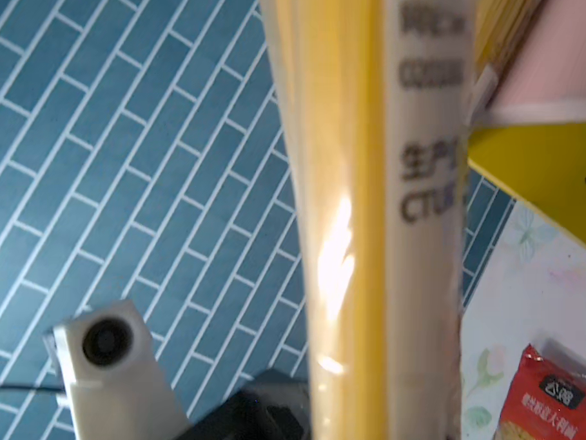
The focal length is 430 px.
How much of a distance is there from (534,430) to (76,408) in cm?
46.8

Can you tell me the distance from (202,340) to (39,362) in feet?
0.684

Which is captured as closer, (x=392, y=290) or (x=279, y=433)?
(x=392, y=290)

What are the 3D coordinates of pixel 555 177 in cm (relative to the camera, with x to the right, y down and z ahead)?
(17.6, -2.6, 26.5)

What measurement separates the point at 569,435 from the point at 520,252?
0.290 meters

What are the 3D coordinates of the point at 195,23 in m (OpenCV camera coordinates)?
(-0.135, -0.266, 0.641)

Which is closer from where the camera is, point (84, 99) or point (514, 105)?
point (514, 105)

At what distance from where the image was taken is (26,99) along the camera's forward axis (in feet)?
2.041

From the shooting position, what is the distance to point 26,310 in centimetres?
66.8

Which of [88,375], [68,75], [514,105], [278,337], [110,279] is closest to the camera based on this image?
[514,105]

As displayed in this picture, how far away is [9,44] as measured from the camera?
610mm

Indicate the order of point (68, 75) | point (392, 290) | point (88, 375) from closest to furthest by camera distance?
1. point (392, 290)
2. point (88, 375)
3. point (68, 75)

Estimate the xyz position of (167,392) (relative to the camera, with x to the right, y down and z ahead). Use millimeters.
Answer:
(-56, 75, 227)

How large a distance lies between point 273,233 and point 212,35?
293 millimetres

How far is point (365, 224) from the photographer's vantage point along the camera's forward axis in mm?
53

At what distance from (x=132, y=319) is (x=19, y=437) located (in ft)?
1.977

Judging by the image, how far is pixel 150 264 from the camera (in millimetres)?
688

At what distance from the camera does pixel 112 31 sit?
0.626 metres

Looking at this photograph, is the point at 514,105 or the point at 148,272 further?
the point at 148,272

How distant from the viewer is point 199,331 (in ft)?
2.351

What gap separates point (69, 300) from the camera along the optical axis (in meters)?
0.677

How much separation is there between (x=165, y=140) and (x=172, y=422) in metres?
0.493

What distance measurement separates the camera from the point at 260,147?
27.04 inches
